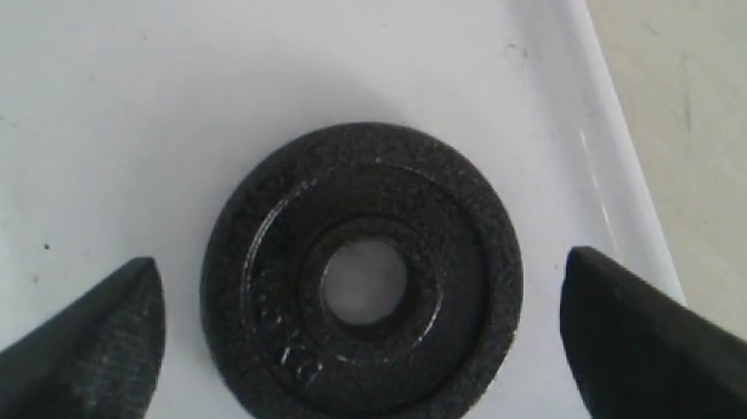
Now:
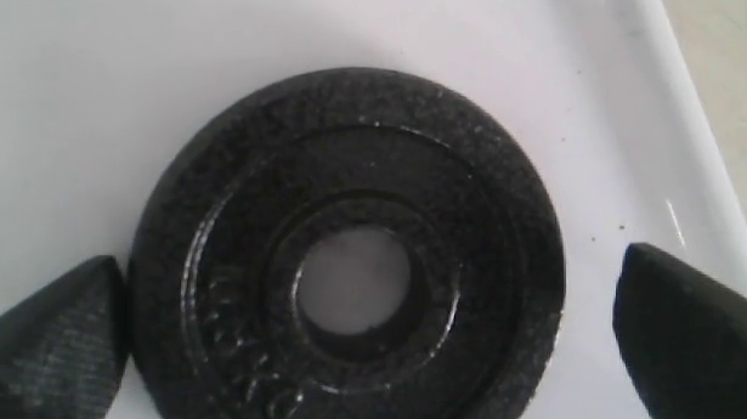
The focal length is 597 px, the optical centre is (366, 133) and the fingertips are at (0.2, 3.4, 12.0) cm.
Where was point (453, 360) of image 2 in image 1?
[435, 346]
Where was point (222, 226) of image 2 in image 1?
[273, 232]
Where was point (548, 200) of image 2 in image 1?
[511, 227]
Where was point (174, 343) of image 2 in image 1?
[234, 313]
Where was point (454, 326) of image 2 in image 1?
[437, 319]
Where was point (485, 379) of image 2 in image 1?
[458, 362]
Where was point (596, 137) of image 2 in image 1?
[563, 188]
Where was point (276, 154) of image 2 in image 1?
[315, 181]
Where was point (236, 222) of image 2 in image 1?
[283, 230]
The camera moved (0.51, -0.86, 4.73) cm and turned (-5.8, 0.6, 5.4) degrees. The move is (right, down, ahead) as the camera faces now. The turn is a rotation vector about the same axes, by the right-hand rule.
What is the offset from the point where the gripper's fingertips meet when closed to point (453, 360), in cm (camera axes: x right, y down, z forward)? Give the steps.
Same point in image 1: (435, 346)
Lens distortion: small
Corrected for the turn = (435, 346) rotated by (5.8, -0.6, -5.4) degrees = (443, 273)
Parallax in y = 273 - 360 = -87 px
Pixels from centre = 273 - 133 = 140 px
Depth = (focal length * move down - pixels from centre * move ahead) / parallax = (597 * (-0.86) - 140 * 4.73) / (-87) = (-513.42 - 662.2) / (-87) = -1175.62 / (-87) = 13.5 cm
Right of the camera = (x - centre x) * depth / focal length = (453 - 366) * 13.5 / 597 = 2.0 cm
Down from the camera = (y - centre y) * depth / focal length = (360 - 133) * 13.5 / 597 = 5.1 cm
From the fingertips = (right, down, depth) - fingertips = (2.0, 5.1, 13.5) - (0.2, 3.4, 12.0) = (1.8, 1.7, 1.5) cm
Between the fingers? no
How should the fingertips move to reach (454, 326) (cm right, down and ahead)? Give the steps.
Same point in image 1: (437, 319)
Lens distortion: small
Corrected for the turn = (437, 319) rotated by (5.8, -0.6, -5.4) degrees = (443, 247)
Parallax in y = 247 - 326 = -79 px
Pixels from centre = 247 - 133 = 114 px
Depth = (focal length * move down - pixels from centre * move ahead) / parallax = (597 * (-0.86) - 114 * 4.73) / (-79) = (-513.42 - 539.22) / (-79) = -1052.64 / (-79) = 13.3 cm
Right of the camera = (x - centre x) * depth / focal length = (454 - 366) * 13.3 / 597 = 2.0 cm
Down from the camera = (y - centre y) * depth / focal length = (326 - 133) * 13.3 / 597 = 4.3 cm
From the fingertips = (right, down, depth) - fingertips = (2.0, 4.3, 13.3) - (0.2, 3.4, 12.0) = (1.8, 0.9, 1.3) cm
Between the fingers? maybe
